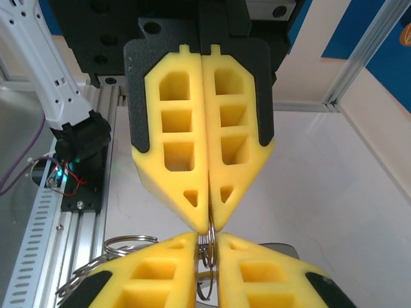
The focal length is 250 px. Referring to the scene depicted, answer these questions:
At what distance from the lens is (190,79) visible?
0.086m

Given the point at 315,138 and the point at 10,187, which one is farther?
the point at 315,138

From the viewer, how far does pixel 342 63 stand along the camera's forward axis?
31.72 inches

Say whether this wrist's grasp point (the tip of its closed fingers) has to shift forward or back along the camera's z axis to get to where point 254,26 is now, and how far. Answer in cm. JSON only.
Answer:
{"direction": "forward", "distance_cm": 2.1}

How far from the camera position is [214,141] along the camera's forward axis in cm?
8.7

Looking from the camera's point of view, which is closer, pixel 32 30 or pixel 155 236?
pixel 32 30

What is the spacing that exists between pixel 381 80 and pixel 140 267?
2.908ft

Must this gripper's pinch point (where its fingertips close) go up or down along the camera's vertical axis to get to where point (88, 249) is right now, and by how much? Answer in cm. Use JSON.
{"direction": "down", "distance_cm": 13.0}

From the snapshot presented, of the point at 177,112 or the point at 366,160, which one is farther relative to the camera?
the point at 366,160

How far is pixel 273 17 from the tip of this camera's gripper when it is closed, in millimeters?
101

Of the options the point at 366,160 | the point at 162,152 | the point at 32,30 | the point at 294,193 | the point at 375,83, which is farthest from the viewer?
the point at 375,83

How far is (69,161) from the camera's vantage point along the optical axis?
42.8 cm

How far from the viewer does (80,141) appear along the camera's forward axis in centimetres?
41.2

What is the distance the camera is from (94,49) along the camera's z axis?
0.351 ft

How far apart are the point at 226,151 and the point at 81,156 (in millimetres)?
393

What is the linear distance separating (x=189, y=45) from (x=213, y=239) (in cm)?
6.8

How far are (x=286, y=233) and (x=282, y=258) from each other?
1.577 ft

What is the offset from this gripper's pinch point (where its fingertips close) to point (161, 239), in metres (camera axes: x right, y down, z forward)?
(-0.079, 0.123, 0.365)

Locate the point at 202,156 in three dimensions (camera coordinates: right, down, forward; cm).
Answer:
(-0.1, 0.1, 8.5)

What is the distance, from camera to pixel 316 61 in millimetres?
785

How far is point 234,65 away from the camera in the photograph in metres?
0.090

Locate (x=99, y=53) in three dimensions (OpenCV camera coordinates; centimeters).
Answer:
(-4.6, -4.4, 11.0)

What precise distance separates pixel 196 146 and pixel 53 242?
45.2 centimetres

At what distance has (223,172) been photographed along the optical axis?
8.7 cm

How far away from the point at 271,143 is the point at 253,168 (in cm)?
1.1

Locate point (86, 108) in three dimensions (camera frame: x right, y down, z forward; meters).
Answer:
(-0.194, -0.074, 0.413)

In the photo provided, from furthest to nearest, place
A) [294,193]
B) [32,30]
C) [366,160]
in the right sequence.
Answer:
[366,160] → [294,193] → [32,30]
